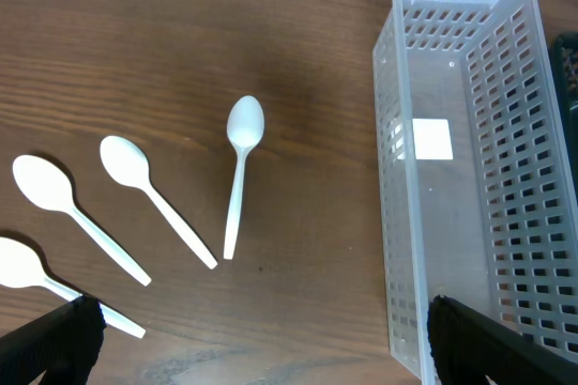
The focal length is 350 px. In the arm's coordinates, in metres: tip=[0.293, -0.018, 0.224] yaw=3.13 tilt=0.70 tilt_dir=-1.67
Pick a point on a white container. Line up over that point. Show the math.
White container: pixel (484, 246)
Spot straight below the gripper: (242, 290)
Error right in the picture ≈ 0.238 m
Error up in the picture ≈ 0.043 m
Picture right, in the arm's axes = (cos(yaw), sin(yaw)) = (cos(3.13), sin(3.13)) = (-1.000, 0.012)
Picture up, in the arm's axes = (-sin(yaw), cos(yaw)) = (-0.012, -1.000)
Move = error right × picture right + error up × picture up = 0.238 × (-1.000, 0.012) + 0.043 × (-0.012, -1.000) = (-0.239, -0.040) m
New position = tip + move = (0.293, -0.018) + (-0.239, -0.040) = (0.054, -0.058) m
Distance to move = √((-0.239)² + (-0.040)²) = 0.242 m
Lined up before moving (within 0.02 m)? 0.242 ≥ 0.02, so no
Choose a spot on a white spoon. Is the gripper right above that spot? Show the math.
White spoon: pixel (43, 182)
Spot straight below the gripper: (242, 290)
Error right in the picture ≈ -0.190 m
Error up in the picture ≈ 0.097 m
Picture right, in the arm's axes = (cos(yaw), sin(yaw)) = (cos(3.13), sin(3.13)) = (-1.000, 0.012)
Picture up, in the arm's axes = (-sin(yaw), cos(yaw)) = (-0.012, -1.000)
Move = error right × picture right + error up × picture up = -0.190 × (-1.000, 0.012) + 0.097 × (-0.012, -1.000) = (0.189, -0.099) m
New position = tip + move = (0.293, -0.018) + (0.189, -0.099) = (0.482, -0.117) m
Distance to move = √(0.189² + (-0.099)²) = 0.213 m
Lined up (within 0.02 m)? 0.213 ≥ 0.02, so no
